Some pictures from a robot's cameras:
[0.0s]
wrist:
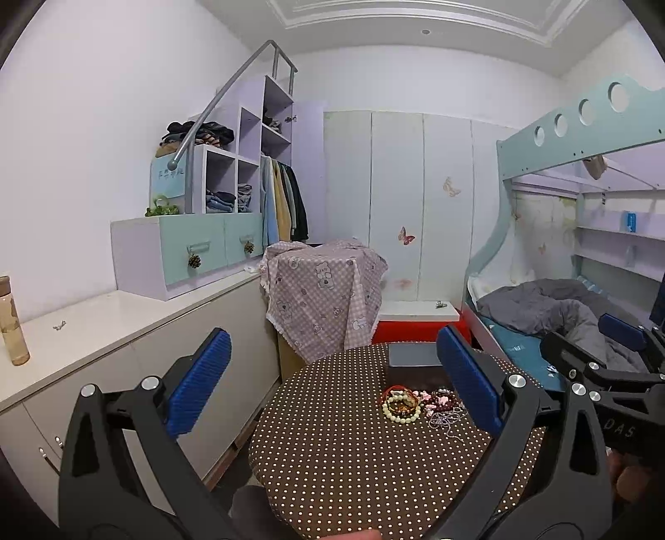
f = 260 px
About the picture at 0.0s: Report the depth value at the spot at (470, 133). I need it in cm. The spot at (470, 133) sits about 161.5 cm away.
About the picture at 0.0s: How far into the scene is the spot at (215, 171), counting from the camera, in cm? Around 114.8 cm.
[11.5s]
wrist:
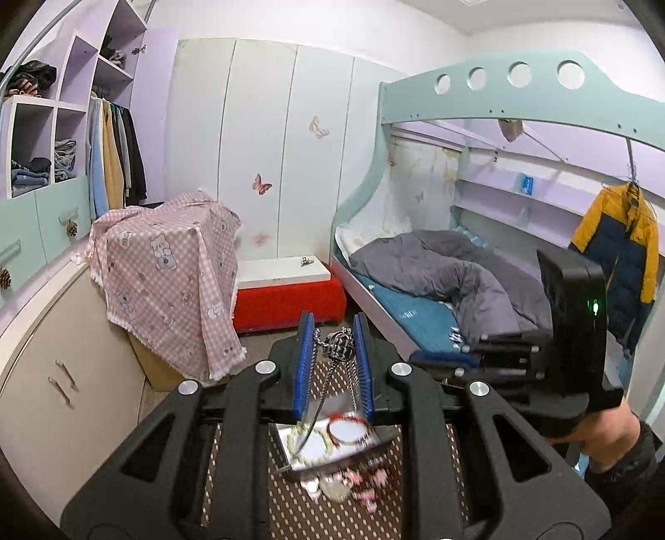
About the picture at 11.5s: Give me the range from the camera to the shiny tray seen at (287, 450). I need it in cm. 27.4 cm, roughly.
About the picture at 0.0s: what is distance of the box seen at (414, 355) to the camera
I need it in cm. Estimated at 46.4 cm.
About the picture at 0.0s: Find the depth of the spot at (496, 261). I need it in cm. 170.7 cm from the camera.
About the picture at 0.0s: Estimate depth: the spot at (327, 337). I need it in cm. Its depth is about 124.5 cm.
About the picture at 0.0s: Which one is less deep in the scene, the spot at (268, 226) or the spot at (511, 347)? It looks like the spot at (511, 347) is nearer.
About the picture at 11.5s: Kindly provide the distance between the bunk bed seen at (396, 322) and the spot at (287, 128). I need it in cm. Roughly 126.2 cm.
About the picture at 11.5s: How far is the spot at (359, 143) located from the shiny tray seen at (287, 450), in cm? Around 170.9 cm, point to point.
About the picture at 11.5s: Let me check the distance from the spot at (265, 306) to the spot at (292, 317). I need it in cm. Looks like 18.8 cm.
